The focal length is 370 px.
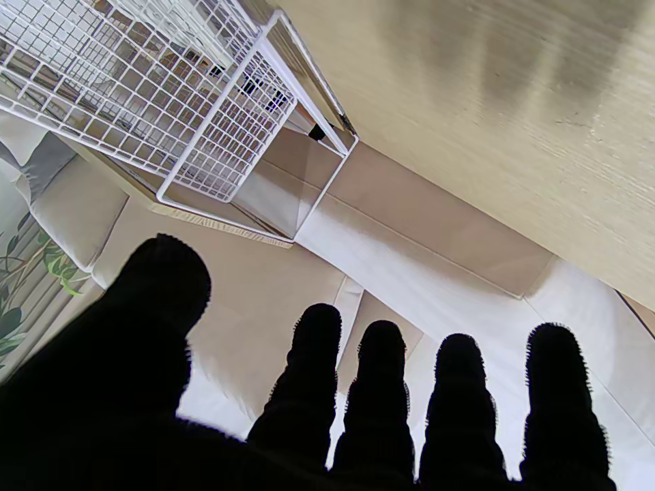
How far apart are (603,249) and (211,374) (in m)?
0.476

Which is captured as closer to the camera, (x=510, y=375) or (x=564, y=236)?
(x=564, y=236)

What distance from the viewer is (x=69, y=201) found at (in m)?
0.606

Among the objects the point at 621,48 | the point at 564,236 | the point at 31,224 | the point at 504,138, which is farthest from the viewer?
the point at 31,224

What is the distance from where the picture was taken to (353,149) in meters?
0.487

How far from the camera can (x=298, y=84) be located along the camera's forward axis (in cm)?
34.7

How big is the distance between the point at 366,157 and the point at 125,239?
0.374 meters

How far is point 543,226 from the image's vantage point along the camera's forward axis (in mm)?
309

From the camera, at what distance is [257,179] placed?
21.57 inches

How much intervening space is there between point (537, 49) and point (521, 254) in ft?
1.088

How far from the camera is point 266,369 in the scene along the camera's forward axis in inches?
19.87

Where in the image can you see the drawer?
(168, 116)

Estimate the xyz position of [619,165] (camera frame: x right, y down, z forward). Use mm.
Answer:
(143, -39, 176)

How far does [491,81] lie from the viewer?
18.4 centimetres

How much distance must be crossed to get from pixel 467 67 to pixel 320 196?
1.103 feet

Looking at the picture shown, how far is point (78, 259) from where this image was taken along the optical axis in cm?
55.9

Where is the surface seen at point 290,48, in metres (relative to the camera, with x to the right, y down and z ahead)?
(-0.030, -0.161, 0.306)

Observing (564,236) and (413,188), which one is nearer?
(564,236)
